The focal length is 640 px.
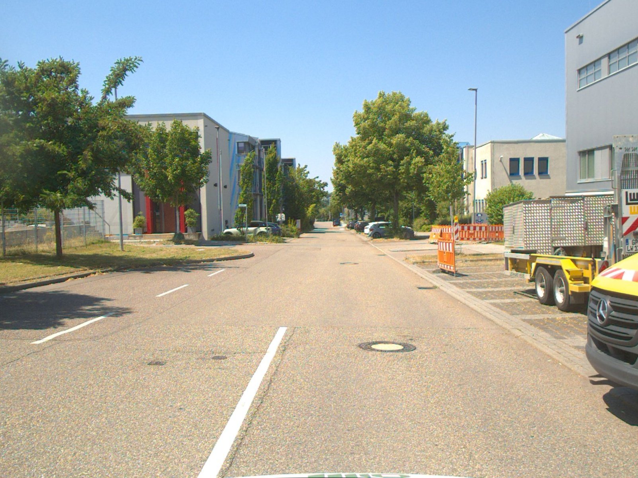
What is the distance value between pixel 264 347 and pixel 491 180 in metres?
50.9

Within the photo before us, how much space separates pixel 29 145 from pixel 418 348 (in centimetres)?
1687

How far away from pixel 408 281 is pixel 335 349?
10.3m

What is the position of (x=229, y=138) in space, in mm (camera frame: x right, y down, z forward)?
(-10179, -10810, 72844)

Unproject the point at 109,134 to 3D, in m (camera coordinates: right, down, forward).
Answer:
(-7.20, -3.44, 22.21)

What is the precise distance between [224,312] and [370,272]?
1051 centimetres

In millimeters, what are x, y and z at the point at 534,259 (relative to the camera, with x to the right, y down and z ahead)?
(4701, 421, 14020)

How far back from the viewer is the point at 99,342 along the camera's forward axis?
879cm

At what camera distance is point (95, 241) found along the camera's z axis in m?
31.8

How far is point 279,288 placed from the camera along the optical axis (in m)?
16.8

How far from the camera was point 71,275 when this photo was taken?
19104 millimetres

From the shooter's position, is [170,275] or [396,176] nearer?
[170,275]

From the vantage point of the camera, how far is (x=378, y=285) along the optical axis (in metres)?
17.6

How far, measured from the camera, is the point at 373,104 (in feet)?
172

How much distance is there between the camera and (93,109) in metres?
24.7

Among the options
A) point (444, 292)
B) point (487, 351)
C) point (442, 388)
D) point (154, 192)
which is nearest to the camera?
point (442, 388)

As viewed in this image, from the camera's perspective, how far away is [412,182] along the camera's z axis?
4999 cm

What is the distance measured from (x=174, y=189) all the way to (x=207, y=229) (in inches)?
275

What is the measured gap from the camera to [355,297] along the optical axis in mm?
14647

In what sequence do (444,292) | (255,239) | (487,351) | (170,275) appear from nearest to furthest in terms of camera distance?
1. (487,351)
2. (444,292)
3. (170,275)
4. (255,239)

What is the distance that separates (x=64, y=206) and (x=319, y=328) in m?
13.9

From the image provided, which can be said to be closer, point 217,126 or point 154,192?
point 154,192

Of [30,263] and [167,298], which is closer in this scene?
[167,298]
